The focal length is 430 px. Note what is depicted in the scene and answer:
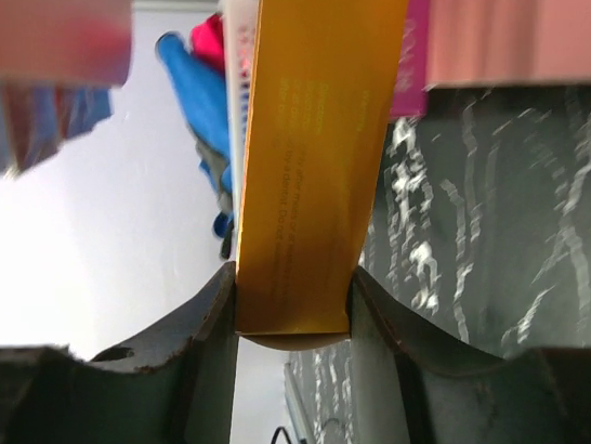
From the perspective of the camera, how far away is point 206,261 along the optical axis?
84.2 cm

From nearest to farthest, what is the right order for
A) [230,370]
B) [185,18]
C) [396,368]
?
[396,368] < [230,370] < [185,18]

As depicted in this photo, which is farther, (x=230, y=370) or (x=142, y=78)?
(x=142, y=78)

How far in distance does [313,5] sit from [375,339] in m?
0.076

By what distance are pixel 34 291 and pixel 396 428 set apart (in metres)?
0.901

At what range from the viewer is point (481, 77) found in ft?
0.494

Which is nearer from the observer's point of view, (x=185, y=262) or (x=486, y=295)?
(x=486, y=295)

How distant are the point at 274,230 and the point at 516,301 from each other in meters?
0.125

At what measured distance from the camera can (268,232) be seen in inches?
4.59

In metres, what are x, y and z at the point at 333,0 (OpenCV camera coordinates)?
(0.009, -0.052, 0.097)

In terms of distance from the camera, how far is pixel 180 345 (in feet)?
0.248

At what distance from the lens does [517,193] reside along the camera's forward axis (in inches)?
6.92

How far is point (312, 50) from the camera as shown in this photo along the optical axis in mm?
101

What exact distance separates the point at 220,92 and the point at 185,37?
38.1 centimetres

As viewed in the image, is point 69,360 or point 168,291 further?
point 168,291

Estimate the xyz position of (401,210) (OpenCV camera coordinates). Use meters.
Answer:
(0.072, -0.008, 0.290)

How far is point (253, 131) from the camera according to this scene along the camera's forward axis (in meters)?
0.107

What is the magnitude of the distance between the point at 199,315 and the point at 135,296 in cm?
80.8

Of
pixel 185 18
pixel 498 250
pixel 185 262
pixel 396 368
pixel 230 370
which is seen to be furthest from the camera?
pixel 185 262

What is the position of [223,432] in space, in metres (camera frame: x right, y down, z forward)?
(-0.016, 0.046, 0.093)

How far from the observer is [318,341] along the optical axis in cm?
13.5

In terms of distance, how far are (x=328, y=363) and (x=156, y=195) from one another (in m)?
0.460

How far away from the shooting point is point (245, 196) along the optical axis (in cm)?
11.2
